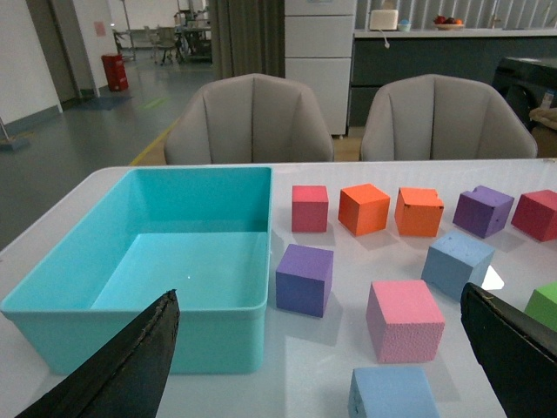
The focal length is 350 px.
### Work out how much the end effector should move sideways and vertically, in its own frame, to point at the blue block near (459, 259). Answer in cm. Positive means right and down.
[21.1, 18.7]

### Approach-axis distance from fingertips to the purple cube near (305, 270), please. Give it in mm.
238

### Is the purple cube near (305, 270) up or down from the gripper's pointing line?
down

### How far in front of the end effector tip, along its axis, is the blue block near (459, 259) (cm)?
25.8

